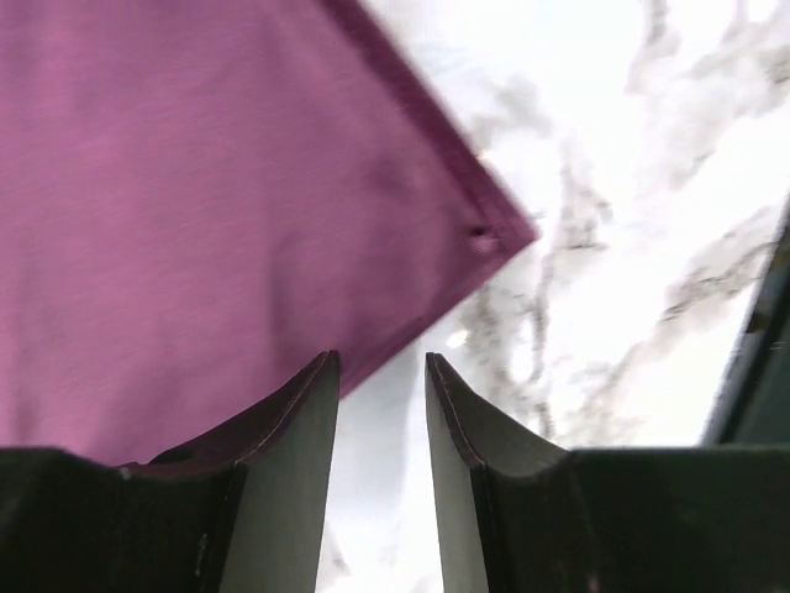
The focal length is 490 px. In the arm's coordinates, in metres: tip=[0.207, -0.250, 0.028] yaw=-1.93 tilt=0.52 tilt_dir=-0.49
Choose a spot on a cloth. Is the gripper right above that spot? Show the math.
Cloth: pixel (240, 194)
Where the gripper would land: (376, 346)
Error right in the picture ≈ -0.038 m
Error up in the picture ≈ 0.051 m
Picture right, in the arm's axes = (cos(yaw), sin(yaw)) = (cos(-1.93), sin(-1.93)) = (-0.352, -0.936)
Picture up, in the arm's axes = (-sin(yaw), cos(yaw)) = (0.936, -0.352)
Move = error right × picture right + error up × picture up = -0.038 × (-0.352, -0.936) + 0.051 × (0.936, -0.352) = (0.061, 0.018) m
Goal = tip + move = (0.207, -0.250) + (0.061, 0.018) = (0.268, -0.232) m
Length of the move = √(0.061² + 0.018²) = 0.064 m
Lined up (within 0.02 m)? 0.064 ≥ 0.02, so no
